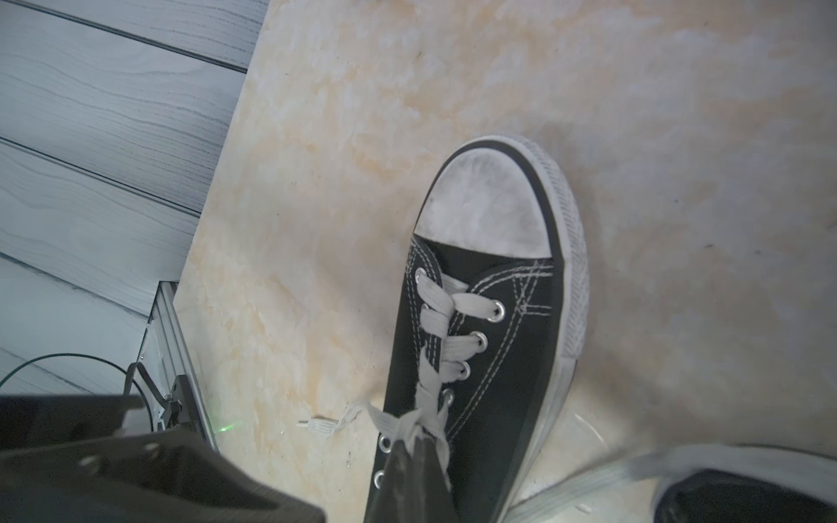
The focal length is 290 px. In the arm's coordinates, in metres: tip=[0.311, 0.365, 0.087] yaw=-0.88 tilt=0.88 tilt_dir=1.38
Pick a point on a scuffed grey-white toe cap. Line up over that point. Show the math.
Scuffed grey-white toe cap: pixel (481, 213)
Spot straight below the gripper: (466, 419)
Error right in the image: about 0.012 m
Error up in the image: about 0.080 m
Image right, in the arm's axes = (cos(yaw), sin(yaw)) = (cos(-0.88), sin(-0.88)) = (0.637, -0.771)
Image up, in the arm's axes = (-sin(yaw), cos(yaw)) = (0.771, 0.637)
Move = error right * image right + error up * image up = 0.012 * (0.637, -0.771) + 0.080 * (0.771, 0.637) = (0.069, 0.042) m
Target = tip + move = (0.311, 0.365) + (0.069, 0.042) = (0.380, 0.407) m
Length of the move = sqrt(0.069^2 + 0.042^2) = 0.081 m
Lined up before the move (within 0.02 m)? 0.081 >= 0.02, so no
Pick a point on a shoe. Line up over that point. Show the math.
Shoe: pixel (495, 289)
Spot straight below the gripper: (466, 419)
Error right in the image: about 0.015 m
Error up in the image: about 0.050 m
Image right, in the arm's axes = (cos(yaw), sin(yaw)) = (cos(-0.88), sin(-0.88)) = (0.637, -0.771)
Image up, in the arm's axes = (-sin(yaw), cos(yaw)) = (0.771, 0.637)
Move = error right * image right + error up * image up = 0.015 * (0.637, -0.771) + 0.050 * (0.771, 0.637) = (0.048, 0.020) m
Target = tip + move = (0.311, 0.365) + (0.048, 0.020) = (0.359, 0.385) m
Length of the move = sqrt(0.048^2 + 0.020^2) = 0.052 m
Lined up before the move (within 0.02 m)? 0.052 >= 0.02, so no
